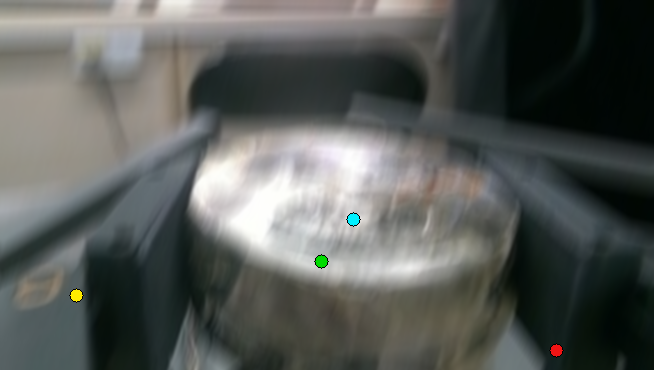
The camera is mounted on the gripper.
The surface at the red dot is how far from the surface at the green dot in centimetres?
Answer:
4.0 cm
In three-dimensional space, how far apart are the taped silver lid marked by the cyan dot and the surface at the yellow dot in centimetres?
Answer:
4.1 cm
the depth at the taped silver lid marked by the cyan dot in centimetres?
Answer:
7.9 cm
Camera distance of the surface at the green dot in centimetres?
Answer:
7.0 cm
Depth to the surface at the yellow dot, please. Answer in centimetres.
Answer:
6.4 cm
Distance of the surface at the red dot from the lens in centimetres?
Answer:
8.0 cm
